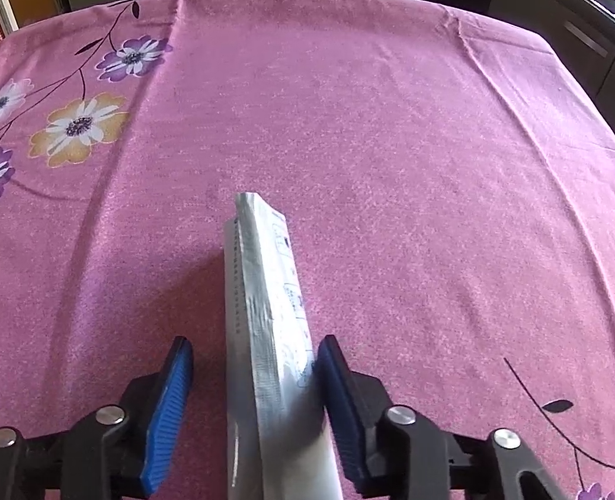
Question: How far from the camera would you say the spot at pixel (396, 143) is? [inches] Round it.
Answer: about 8in

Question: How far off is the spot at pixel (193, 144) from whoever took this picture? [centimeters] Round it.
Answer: about 18cm

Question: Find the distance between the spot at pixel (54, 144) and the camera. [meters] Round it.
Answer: about 0.18m

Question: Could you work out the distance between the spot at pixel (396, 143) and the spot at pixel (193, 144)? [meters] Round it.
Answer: about 0.11m

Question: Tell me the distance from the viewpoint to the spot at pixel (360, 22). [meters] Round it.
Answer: about 0.28m

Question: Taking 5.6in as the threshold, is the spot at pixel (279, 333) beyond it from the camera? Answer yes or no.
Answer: no

